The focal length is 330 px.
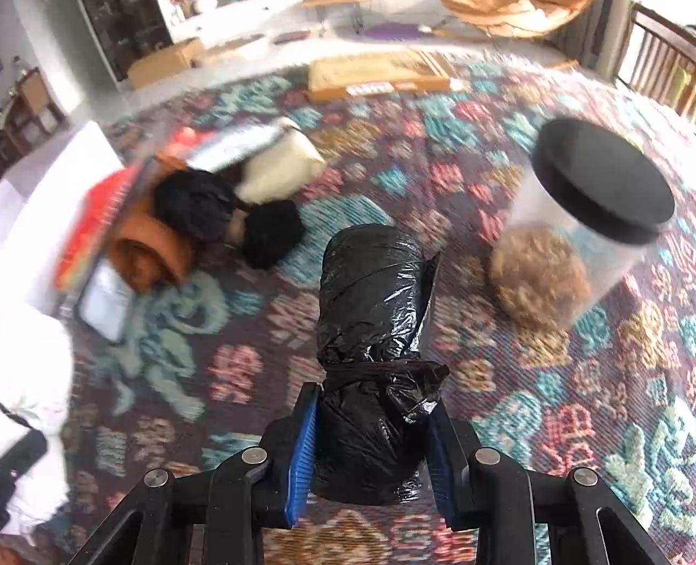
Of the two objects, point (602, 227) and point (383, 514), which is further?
point (383, 514)

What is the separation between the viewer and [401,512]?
6.00 inches

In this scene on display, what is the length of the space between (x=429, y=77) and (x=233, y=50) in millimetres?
2346

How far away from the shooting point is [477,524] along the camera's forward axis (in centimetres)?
5.7

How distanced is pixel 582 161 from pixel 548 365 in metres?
0.13

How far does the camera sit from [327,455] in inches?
3.92

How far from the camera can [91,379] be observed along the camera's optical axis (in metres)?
0.22

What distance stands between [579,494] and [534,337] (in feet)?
0.54

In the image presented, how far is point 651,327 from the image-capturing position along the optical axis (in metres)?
0.18

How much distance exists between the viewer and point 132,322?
0.797 feet

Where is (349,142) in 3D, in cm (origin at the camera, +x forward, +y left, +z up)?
(31.9, 0.0, 14.2)

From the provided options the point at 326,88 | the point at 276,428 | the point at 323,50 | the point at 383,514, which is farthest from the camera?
the point at 323,50

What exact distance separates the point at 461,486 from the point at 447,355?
14.0cm

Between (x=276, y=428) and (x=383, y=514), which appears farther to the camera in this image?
(x=383, y=514)

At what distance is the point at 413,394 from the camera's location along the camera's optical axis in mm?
100

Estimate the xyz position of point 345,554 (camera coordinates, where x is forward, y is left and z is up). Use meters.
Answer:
(0.142, 0.004, -0.152)

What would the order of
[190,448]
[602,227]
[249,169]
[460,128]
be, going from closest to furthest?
[602,227], [190,448], [249,169], [460,128]

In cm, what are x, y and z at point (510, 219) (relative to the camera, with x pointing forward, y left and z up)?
(17.3, -9.2, 3.7)

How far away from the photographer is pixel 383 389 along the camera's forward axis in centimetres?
10.1

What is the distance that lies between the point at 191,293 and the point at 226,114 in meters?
0.28

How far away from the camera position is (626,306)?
0.19m

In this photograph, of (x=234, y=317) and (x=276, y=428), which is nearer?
(x=276, y=428)
